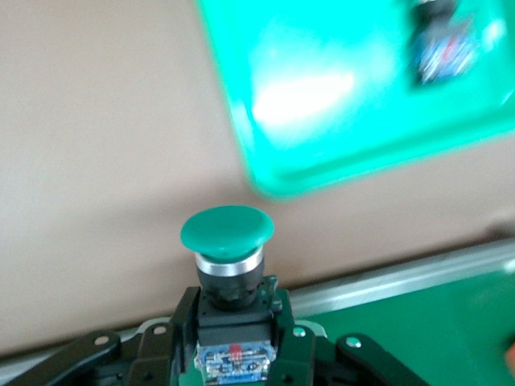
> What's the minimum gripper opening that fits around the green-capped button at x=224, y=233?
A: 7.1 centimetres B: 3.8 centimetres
B: 3.8 centimetres
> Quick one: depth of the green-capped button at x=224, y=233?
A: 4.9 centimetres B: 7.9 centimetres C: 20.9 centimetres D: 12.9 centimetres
D: 12.9 centimetres
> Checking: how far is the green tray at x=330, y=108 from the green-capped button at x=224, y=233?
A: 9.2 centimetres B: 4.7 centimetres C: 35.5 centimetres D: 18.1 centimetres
D: 18.1 centimetres
